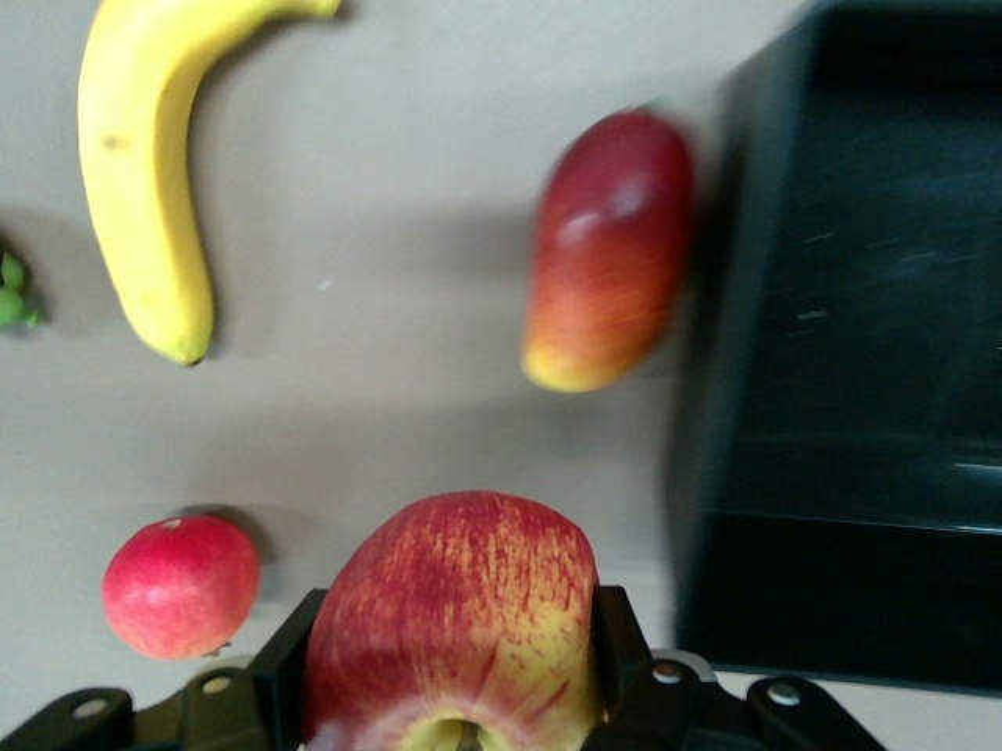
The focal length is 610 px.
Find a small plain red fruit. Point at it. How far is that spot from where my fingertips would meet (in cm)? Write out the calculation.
Where the fingertips would meet: at (467, 611), depth ≈ 16.4 cm
Small plain red fruit: at (180, 584), depth ≈ 31.5 cm
Forward = object depth − fingertip depth = 31.5 − 16.4 = 15.1 cm
Right of the fingertips ≈ -16.0 cm
Down from the fingertips ≈ 4.4 cm
Straight-line distance = √(forward² + right² + down²) = √(15.1² + (-16.0)² + 4.4²) = 22.4 cm
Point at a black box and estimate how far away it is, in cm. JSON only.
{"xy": [846, 360], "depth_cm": 29.1}
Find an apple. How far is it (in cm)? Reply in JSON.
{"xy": [456, 587], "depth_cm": 12.7}
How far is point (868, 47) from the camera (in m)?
0.196
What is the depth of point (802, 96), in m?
0.247
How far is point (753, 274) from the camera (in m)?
0.198
